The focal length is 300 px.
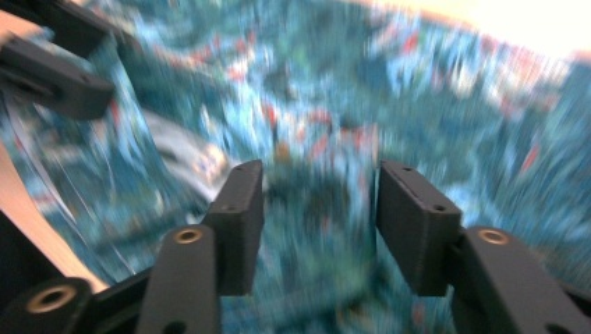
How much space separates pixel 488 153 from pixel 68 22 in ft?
0.745

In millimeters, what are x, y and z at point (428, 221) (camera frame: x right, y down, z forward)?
(32, 13, 72)

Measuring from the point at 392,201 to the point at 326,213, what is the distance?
0.050 m

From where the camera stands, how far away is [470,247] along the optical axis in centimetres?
6.5

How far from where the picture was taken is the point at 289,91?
0.195m

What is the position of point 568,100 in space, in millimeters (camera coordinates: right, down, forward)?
(138, -33, 152)

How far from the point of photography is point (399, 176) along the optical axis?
0.092 m

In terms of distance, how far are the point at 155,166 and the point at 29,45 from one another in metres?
0.072

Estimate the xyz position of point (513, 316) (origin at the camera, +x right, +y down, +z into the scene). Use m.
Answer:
(0.034, 0.023, 0.047)

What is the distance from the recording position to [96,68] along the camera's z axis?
0.164m

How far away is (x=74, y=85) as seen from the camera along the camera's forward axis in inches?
4.99

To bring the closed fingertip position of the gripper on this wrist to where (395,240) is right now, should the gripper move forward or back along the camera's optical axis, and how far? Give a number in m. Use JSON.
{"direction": "back", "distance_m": 0.022}

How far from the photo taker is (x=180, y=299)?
0.050 m

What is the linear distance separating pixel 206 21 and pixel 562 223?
253 mm

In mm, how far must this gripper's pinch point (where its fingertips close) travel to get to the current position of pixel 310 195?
33

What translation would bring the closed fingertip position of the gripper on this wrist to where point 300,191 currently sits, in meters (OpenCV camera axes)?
(-0.006, 0.005, 0.034)

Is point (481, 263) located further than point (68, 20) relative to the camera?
No

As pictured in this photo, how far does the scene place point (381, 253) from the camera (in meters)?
0.121

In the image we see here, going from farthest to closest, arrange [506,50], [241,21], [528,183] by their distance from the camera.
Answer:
1. [241,21]
2. [506,50]
3. [528,183]

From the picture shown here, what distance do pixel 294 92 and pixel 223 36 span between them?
83 millimetres

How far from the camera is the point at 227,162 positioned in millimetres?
166

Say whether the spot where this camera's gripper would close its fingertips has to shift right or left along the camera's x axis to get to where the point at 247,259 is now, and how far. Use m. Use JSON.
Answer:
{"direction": "left", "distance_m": 0.021}

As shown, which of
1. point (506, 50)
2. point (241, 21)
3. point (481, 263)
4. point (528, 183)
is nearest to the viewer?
point (481, 263)

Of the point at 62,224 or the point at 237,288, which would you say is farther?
the point at 62,224

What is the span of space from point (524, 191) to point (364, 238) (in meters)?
0.086

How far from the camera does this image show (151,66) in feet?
0.577
